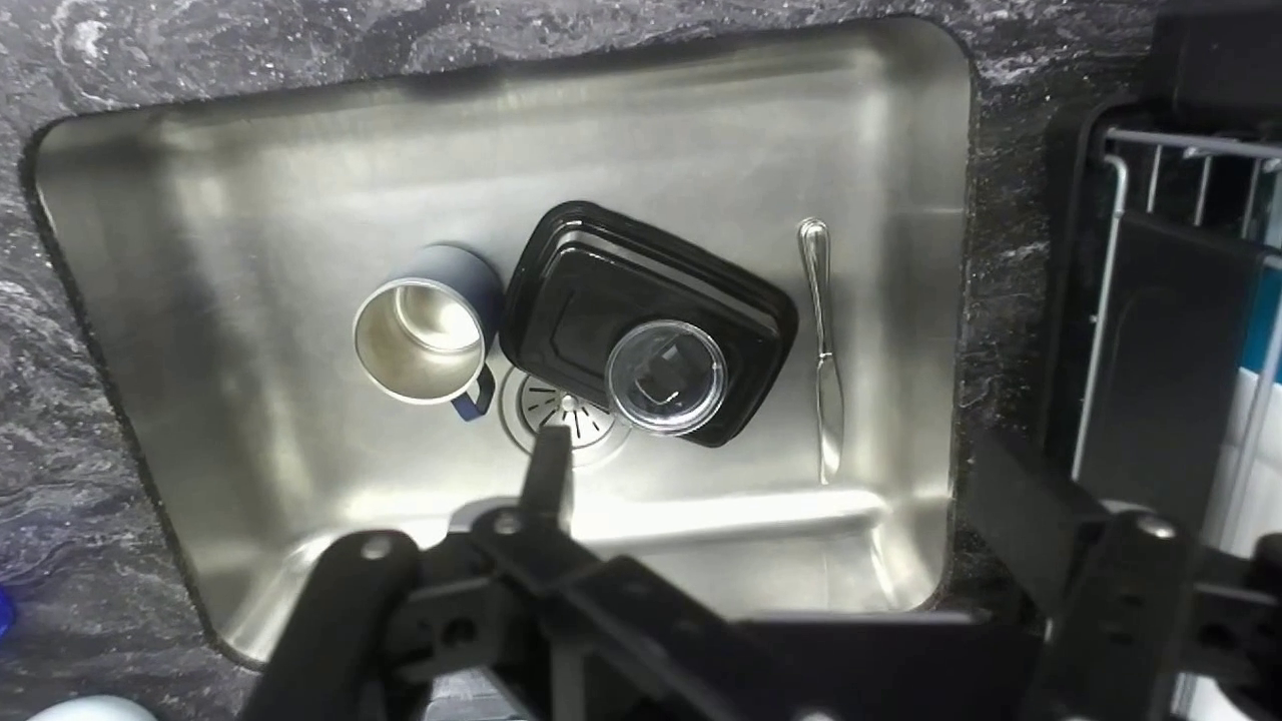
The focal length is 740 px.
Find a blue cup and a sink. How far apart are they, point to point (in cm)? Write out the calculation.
Blue cup: pixel (430, 324), depth ≈ 58.1 cm
Sink: pixel (250, 250), depth ≈ 56.4 cm
Offset across the image ≈ 14.4 cm
Depth offset = 58.1 − 56.4 = 1.7 cm
Distance = √(offset across the image² + depth offset²) = √(14.4² + 1.7²) = 14.5 cm
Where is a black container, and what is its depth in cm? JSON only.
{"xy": [642, 299], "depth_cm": 52.5}
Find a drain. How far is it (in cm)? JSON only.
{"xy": [541, 402], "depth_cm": 61.3}
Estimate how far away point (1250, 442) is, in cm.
28.4
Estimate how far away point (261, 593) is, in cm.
61.6
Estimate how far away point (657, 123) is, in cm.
52.3
